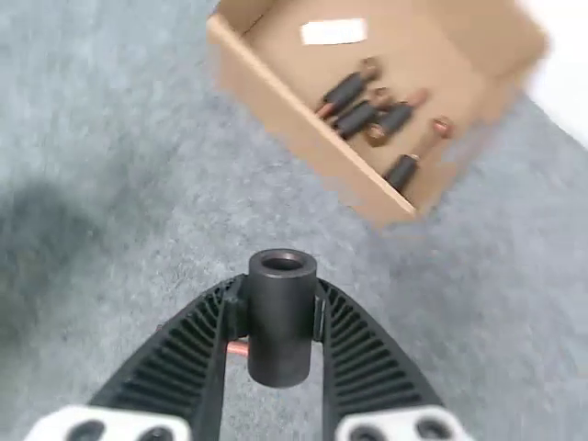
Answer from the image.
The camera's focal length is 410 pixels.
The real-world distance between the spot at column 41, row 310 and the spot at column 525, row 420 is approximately 381 mm.
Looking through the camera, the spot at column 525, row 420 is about 347 mm away.
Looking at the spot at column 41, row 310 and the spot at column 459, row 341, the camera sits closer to the spot at column 41, row 310.
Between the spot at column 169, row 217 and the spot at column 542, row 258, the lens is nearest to the spot at column 169, row 217.
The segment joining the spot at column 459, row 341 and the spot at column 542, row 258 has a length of 110 mm.
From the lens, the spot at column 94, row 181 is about 291 mm away.
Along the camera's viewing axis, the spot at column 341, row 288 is 325 mm out.
